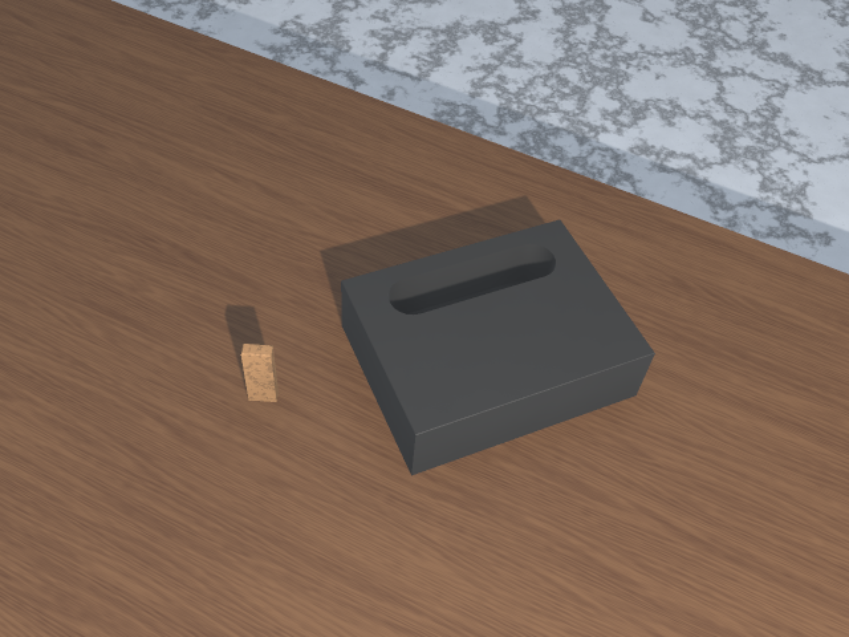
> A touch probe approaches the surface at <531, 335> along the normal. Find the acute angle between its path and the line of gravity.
0°.
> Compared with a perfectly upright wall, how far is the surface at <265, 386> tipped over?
0°.
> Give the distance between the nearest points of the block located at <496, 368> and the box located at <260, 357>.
6.7 cm.
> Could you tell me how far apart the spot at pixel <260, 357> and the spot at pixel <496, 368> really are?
16.8 cm.
